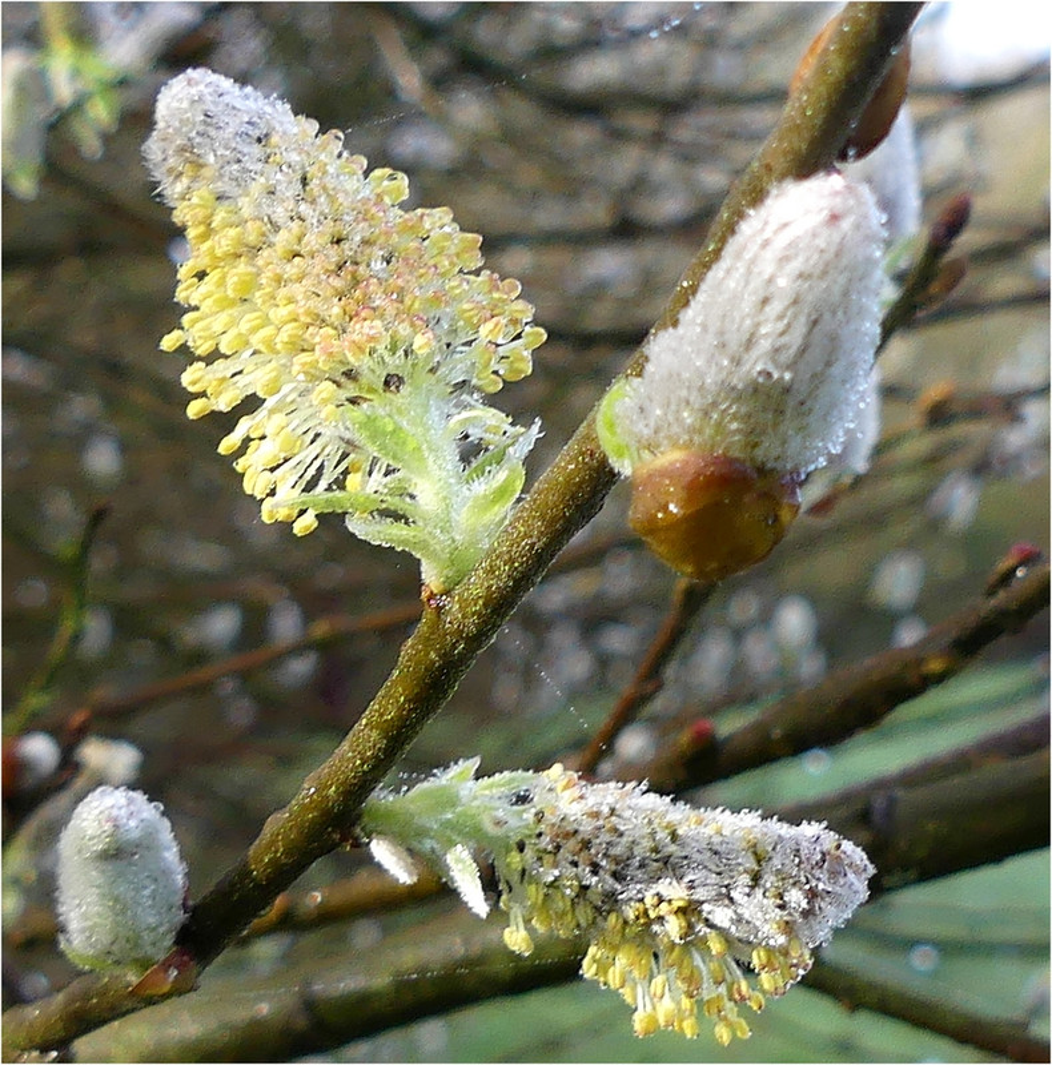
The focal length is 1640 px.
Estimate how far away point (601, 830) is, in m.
0.089
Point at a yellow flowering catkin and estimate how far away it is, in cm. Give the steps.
Position in the image: (340, 329)
Edge pixels: (180, 77), (480, 553)
Apparent size = sqrt((480 - 180)**2 + (553 - 77)**2) = 563 px
Real size ~ 3.2 cm
Depth = focal length * real size / apparent size = 1640 * 3.2 / 563 = 9.3 cm
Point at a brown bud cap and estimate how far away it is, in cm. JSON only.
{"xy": [710, 513], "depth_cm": 7.5}
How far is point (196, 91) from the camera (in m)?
0.095
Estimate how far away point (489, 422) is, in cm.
9.5
